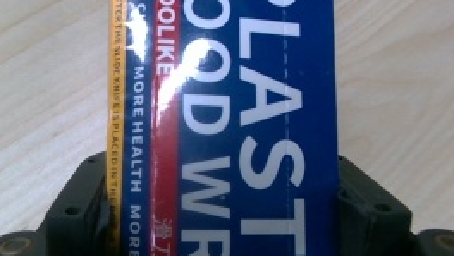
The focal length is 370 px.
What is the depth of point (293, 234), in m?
0.080
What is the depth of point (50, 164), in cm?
14.1
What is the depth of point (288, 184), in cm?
8.2
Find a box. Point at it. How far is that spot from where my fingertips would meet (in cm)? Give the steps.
Where the fingertips would meet: pixel (207, 177), depth ~ 11.4 cm
Box: pixel (222, 140), depth ~ 8.2 cm
Ahead = object depth - fingertip depth = 8.2 - 11.4 = -3.2 cm
Right of the fingertips ~ 0.1 cm
Down from the fingertips ~ -1.0 cm
Distance = sqrt(ahead**2 + right**2 + down**2) = sqrt((-3.2)**2 + 0.1**2 + (-1.0)**2) = 3.4 cm
